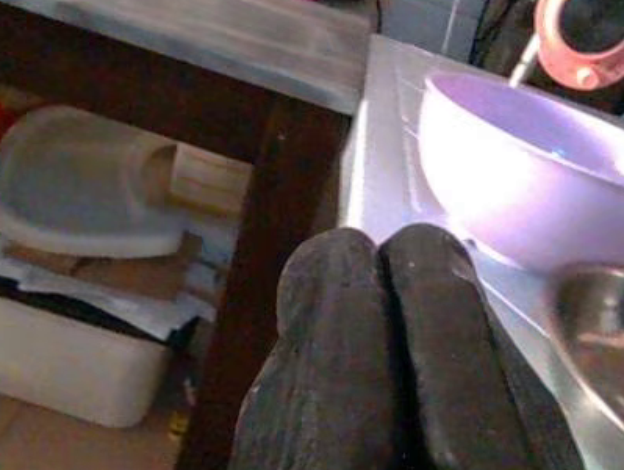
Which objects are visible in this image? Lilac bowl, metal vessel, pink ring-shaped object, plastic containers, wooden frame
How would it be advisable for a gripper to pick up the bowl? Grip its rim gently and keep it level
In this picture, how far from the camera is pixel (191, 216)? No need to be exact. Close to 103 cm.
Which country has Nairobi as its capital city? Kenya
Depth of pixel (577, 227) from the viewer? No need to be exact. Maybe 25 cm.
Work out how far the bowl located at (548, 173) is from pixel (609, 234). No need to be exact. Just about 4 cm.
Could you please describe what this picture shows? A dark two-fingered gripper is positioned beside a pale surface holding a lilac bowl, with a dark wooden frame and stored containers to the left.
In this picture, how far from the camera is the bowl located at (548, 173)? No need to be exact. Looks like 25 cm.
